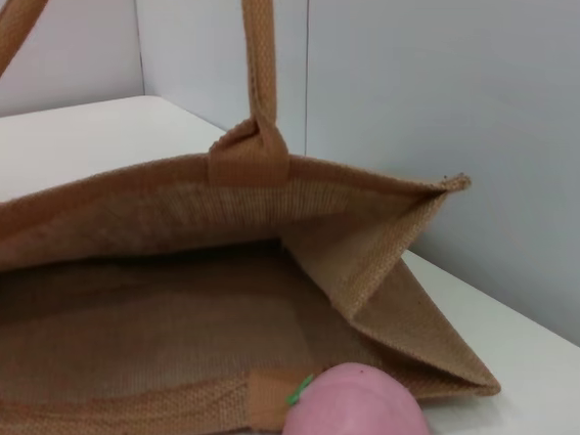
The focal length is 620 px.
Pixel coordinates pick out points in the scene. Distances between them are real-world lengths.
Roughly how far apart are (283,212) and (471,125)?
0.161 metres

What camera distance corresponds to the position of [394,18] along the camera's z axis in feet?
1.527

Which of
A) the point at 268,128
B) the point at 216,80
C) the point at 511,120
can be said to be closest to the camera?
the point at 268,128

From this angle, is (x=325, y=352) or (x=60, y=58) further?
(x=60, y=58)

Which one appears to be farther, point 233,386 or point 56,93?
point 56,93

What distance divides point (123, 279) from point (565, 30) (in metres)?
0.315

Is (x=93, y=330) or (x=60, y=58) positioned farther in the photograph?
(x=60, y=58)

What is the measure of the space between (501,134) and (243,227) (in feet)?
0.588

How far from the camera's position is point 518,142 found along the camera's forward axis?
398 millimetres

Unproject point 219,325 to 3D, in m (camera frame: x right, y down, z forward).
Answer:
(-0.042, 0.064, 0.368)

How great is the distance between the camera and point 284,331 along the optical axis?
0.362 m

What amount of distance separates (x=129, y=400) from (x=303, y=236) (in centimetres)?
13.9

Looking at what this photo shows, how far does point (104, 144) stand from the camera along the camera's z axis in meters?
0.699

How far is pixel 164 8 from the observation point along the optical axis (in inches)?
31.16

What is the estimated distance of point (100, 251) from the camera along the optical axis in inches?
15.60

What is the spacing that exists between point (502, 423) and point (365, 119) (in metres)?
0.282

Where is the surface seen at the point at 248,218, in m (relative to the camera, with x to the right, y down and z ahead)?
(-0.024, 0.001, 0.357)

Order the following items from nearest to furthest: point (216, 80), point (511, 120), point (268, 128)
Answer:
1. point (268, 128)
2. point (511, 120)
3. point (216, 80)

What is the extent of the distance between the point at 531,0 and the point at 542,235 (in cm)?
14.5

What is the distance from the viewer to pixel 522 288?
421 mm

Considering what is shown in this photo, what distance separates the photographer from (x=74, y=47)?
0.840 metres

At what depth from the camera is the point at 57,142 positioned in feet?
2.323

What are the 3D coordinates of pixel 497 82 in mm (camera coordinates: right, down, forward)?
(133, -87, 399)
